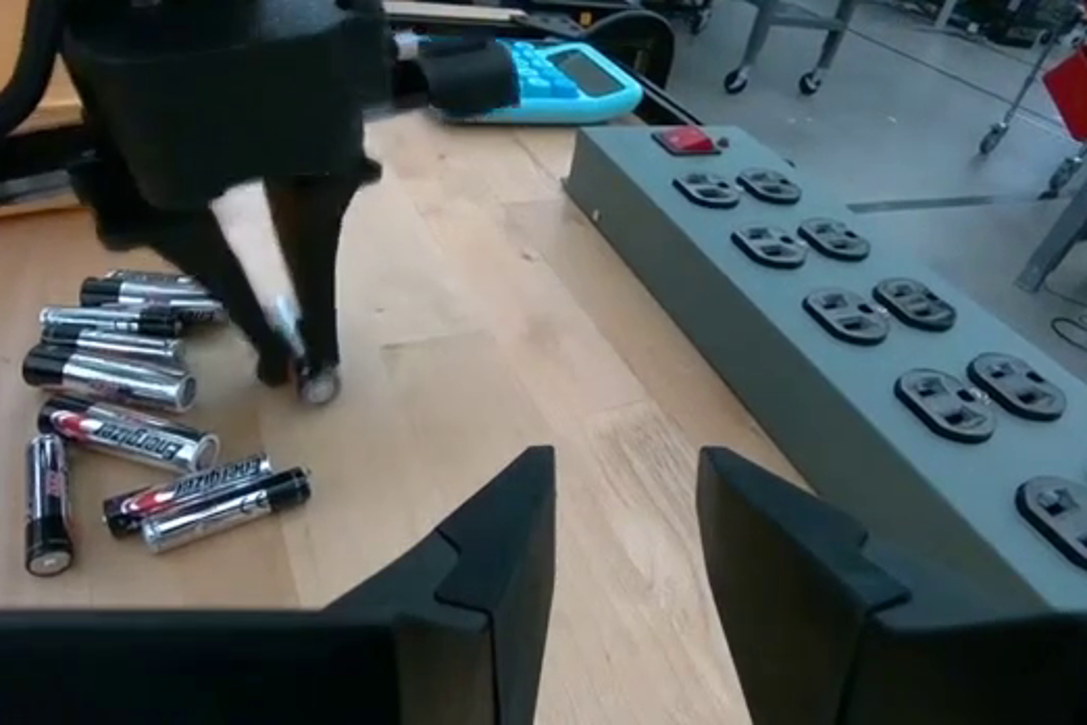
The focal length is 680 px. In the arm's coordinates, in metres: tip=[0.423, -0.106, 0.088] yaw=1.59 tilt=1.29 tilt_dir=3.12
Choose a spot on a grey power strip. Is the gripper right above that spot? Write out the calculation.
Grey power strip: at (896, 371)
Going straight down, the gripper lands: below the picture
Offset right in the picture ~ 0.114 m
Offset up in the picture ~ 0.110 m
Picture right, in the arm's axes = (cos(yaw), sin(yaw)) = (cos(1.59), sin(1.59)) = (-0.019, 1.000)
Picture up, in the arm's axes = (-sin(yaw), cos(yaw)) = (-1.000, -0.019)
Move = offset right * picture right + offset up * picture up = 0.114 * (-0.019, 1.000) + 0.110 * (-1.000, -0.019) = (-0.112, 0.112) m
Target = tip + move = (0.423, -0.106) + (-0.112, 0.112) = (0.311, 0.006) m
Distance to move = sqrt((-0.112)**2 + 0.112**2) = 0.158 m
Lined up (within 0.02 m)? 0.158 >= 0.02, so no
